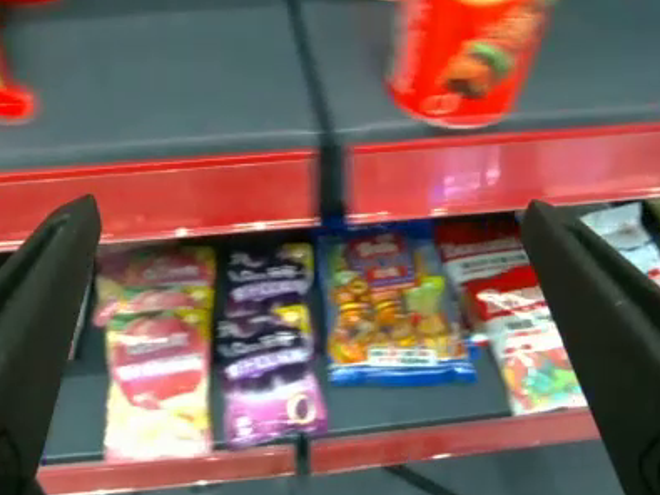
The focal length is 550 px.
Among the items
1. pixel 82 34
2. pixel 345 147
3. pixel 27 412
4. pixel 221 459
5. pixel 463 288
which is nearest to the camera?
pixel 27 412

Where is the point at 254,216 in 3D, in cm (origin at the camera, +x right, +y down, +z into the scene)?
(-4.0, -1.6, 28.4)

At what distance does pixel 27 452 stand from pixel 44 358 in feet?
0.050

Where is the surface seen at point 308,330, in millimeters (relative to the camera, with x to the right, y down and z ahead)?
(-28, 99, 657)

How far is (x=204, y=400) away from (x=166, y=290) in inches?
5.83

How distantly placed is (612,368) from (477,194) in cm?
20.3

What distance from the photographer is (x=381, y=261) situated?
2.310ft

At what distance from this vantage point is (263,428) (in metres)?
0.590

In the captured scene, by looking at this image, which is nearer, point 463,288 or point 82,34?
point 82,34

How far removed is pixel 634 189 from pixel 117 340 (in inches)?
20.51

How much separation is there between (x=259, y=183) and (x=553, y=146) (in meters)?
0.151

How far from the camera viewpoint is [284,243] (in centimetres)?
72.8

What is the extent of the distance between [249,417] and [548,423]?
33.5 centimetres

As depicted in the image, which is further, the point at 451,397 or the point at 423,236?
the point at 423,236

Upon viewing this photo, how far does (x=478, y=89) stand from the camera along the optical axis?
26.6cm

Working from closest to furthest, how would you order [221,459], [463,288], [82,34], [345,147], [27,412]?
[27,412]
[345,147]
[82,34]
[221,459]
[463,288]

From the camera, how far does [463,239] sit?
30.63 inches

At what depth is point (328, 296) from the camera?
671mm

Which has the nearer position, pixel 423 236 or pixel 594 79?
pixel 594 79

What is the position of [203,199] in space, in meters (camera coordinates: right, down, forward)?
(-0.065, -0.024, 0.275)

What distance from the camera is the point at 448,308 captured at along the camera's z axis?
681 millimetres

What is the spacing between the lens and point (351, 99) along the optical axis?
0.296 m

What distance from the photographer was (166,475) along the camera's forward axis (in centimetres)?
59.2
